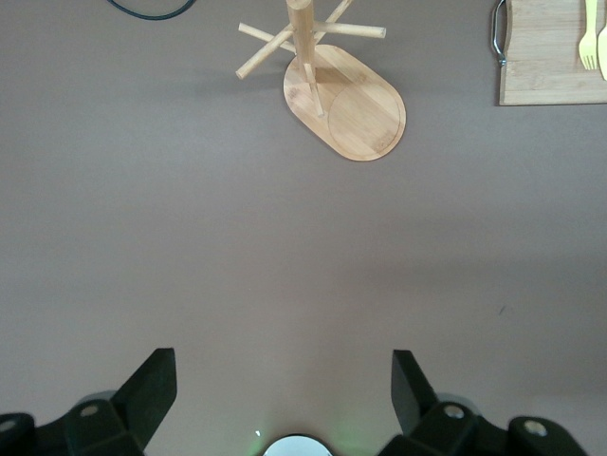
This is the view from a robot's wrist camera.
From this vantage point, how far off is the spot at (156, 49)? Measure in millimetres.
Roughly 606 millimetres.
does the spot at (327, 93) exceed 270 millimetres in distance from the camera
Yes.
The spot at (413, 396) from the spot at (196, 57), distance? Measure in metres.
roughly 0.64 metres
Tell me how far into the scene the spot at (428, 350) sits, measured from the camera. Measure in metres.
0.68 metres, roughly.
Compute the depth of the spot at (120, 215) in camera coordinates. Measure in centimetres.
About 65 centimetres.
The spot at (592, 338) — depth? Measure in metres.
Close to 0.67 metres.
